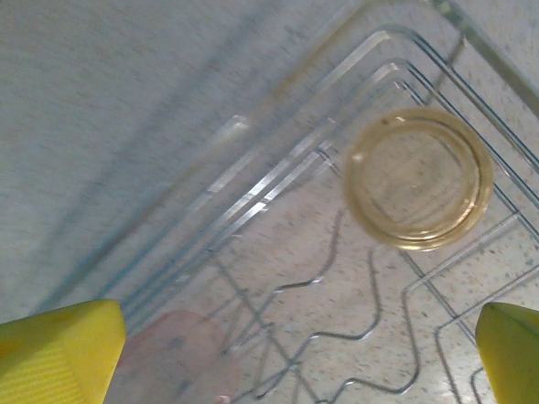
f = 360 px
(1) To stack the pink cup located at (x=174, y=360) on top of the amber cup located at (x=419, y=178), which way across the picture must the pink cup located at (x=174, y=360) be moved, right or left?
Solution: Right.
(2) Would pushing the amber cup located at (x=419, y=178) toward the pink cup located at (x=174, y=360) send it rightward in this image?
Solution: No.
(3) If a banner gradually covered the image from the top down, which of the amber cup located at (x=419, y=178) or the pink cup located at (x=174, y=360) would be hidden first?
Solution: The amber cup.
